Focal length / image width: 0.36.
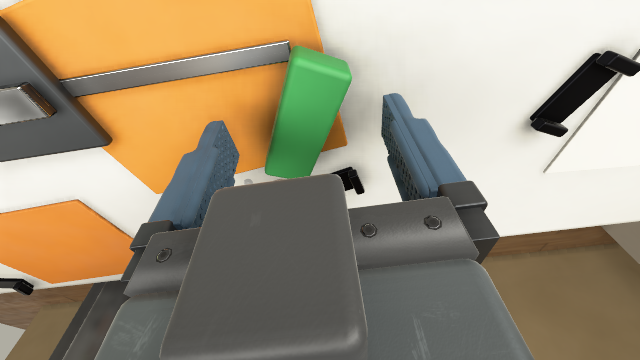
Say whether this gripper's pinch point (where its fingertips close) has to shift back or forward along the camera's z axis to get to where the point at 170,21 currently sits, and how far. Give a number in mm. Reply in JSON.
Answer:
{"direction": "back", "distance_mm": 24}

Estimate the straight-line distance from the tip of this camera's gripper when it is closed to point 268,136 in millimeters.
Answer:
43

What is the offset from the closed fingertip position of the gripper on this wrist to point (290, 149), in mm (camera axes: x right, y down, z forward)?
(-11, 13, 12)

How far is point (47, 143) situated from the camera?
0.557 feet

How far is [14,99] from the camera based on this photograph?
0.14m

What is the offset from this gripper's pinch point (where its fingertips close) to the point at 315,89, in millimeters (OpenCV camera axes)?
(7, -17, -19)

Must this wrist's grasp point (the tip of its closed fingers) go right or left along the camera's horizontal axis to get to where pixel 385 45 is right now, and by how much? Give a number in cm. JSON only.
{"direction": "right", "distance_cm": 4.9}

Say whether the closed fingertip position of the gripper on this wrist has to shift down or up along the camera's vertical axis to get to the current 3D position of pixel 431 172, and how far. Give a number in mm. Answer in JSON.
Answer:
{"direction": "down", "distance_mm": 30}

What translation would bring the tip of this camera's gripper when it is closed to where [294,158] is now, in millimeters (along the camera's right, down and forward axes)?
(-9, 18, 18)

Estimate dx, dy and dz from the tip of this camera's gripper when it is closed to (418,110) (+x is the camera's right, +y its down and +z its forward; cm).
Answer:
(8.1, -1.8, 2.6)

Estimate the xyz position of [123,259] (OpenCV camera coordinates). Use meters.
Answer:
(-0.243, 0.098, 0.304)

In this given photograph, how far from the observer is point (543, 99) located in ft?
0.59

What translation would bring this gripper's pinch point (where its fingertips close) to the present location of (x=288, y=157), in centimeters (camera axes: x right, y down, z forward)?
(-1.3, 1.7, 1.7)

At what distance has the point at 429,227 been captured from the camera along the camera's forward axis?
0.222ft

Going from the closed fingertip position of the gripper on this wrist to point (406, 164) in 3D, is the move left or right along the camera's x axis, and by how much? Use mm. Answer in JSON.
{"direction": "right", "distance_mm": 46}

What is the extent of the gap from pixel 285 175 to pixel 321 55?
0.09 m

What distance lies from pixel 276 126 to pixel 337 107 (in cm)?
4.0

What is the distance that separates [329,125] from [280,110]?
3.1 cm

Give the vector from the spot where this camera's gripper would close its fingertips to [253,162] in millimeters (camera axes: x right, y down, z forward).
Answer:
(-46, 19, 49)

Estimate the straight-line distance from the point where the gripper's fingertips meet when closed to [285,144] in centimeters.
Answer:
1.9
